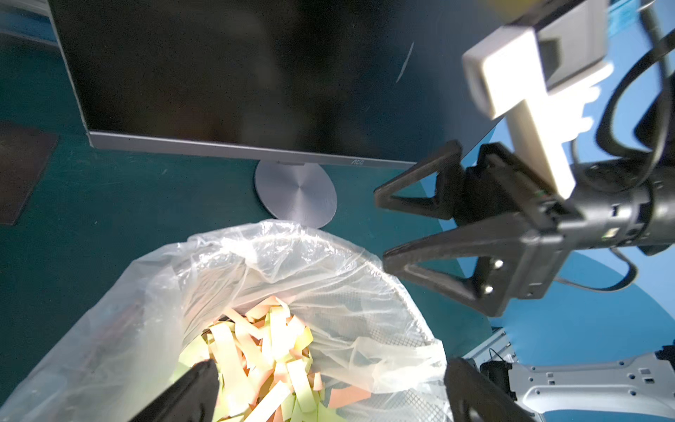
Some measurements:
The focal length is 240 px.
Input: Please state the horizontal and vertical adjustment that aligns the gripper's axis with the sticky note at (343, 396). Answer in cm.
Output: 1.2 cm to the right and 18.5 cm down
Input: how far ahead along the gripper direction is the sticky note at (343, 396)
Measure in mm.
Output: Around 93 mm
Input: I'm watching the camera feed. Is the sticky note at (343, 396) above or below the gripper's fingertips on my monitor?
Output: Below
